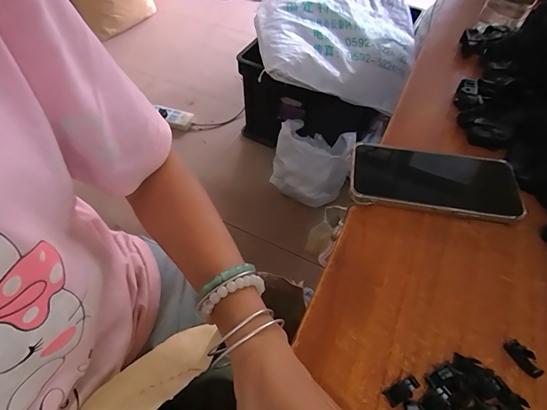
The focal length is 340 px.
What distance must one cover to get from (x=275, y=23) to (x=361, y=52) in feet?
0.673

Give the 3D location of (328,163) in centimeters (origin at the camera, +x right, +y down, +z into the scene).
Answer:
(15.4, -11.8, 97.3)

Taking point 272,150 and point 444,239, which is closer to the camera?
point 444,239

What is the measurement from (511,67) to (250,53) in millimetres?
668

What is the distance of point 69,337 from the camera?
0.720ft

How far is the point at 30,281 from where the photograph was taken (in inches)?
6.64

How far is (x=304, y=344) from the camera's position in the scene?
27.5cm

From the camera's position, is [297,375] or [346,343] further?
[346,343]

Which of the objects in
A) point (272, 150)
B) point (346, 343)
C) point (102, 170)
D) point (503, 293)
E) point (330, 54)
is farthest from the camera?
point (272, 150)

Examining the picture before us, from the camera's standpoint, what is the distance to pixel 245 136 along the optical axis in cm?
124.5

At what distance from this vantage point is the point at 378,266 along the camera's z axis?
31.3cm

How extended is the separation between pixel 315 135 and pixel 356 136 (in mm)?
123

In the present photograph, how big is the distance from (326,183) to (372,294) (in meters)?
0.753

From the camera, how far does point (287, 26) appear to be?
0.753m

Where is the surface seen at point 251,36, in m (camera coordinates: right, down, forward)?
(-0.104, -0.804, 1.608)

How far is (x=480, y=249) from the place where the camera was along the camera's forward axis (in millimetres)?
328

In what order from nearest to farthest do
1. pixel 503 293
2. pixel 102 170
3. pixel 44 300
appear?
pixel 44 300, pixel 102 170, pixel 503 293

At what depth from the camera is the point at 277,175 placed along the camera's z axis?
112.6 cm

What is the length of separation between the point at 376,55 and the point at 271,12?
0.261 metres

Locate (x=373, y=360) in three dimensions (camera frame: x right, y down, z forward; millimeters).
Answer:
(78, 121, 268)

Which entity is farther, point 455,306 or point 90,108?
point 455,306

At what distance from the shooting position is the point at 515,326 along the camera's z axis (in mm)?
287

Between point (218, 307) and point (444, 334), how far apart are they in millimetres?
185
